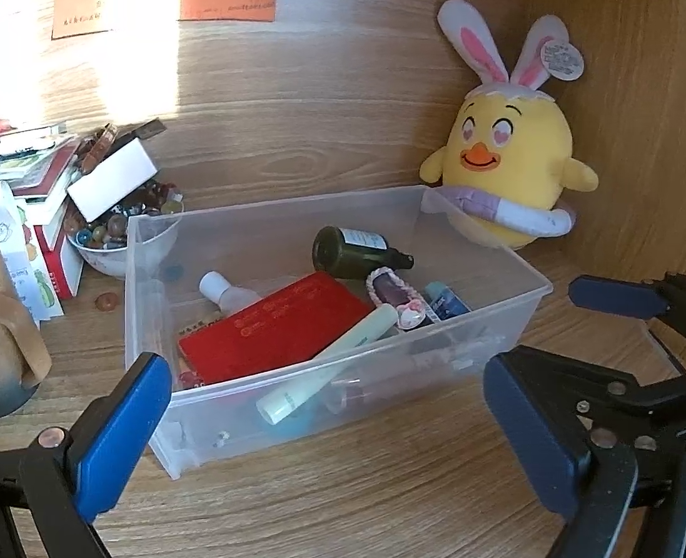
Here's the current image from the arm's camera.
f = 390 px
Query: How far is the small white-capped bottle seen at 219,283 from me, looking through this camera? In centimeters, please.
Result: ~28.2 cm.
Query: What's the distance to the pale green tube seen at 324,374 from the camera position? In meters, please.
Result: ~0.173 m.
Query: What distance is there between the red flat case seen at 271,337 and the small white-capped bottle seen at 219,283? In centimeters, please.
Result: ~7.6 cm.
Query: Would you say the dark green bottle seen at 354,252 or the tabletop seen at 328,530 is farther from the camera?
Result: The dark green bottle.
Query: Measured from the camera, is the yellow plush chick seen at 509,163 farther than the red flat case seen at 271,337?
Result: Yes.
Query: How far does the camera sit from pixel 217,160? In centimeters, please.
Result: ~35.2 cm.
